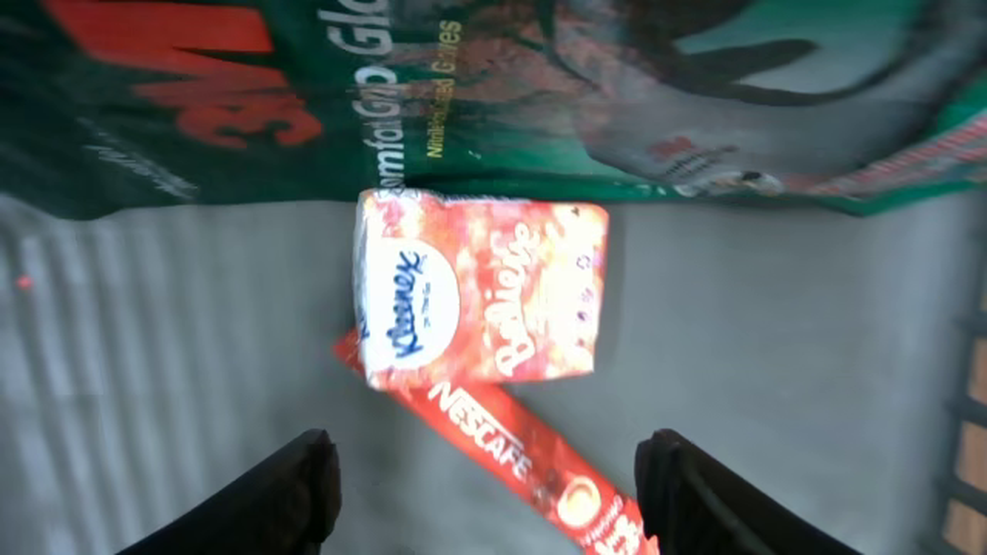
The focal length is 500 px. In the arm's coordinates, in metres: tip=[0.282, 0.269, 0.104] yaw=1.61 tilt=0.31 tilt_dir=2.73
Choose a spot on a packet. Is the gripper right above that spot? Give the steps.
Packet: pixel (478, 269)
Where the gripper would land: (467, 366)
Gap right in the image ≈ 0.003 m
Gap up in the image ≈ 0.028 m
Image right, in the arm's axes = (cos(yaw), sin(yaw)) = (cos(1.61), sin(1.61)) = (-0.039, 0.999)
Image up, in the arm's axes = (-sin(yaw), cos(yaw)) = (-0.999, -0.039)
Move = gap right * image right + gap up * image up = 0.003 * (-0.039, 0.999) + 0.028 * (-0.999, -0.039) = (-0.028, 0.002) m
New position = tip + move = (0.282, 0.269) + (-0.028, 0.002) = (0.254, 0.271) m
Length of the move = sqrt((-0.028)^2 + 0.002^2) = 0.028 m
Lined up (within 0.02 m)? 0.028 >= 0.02, so no
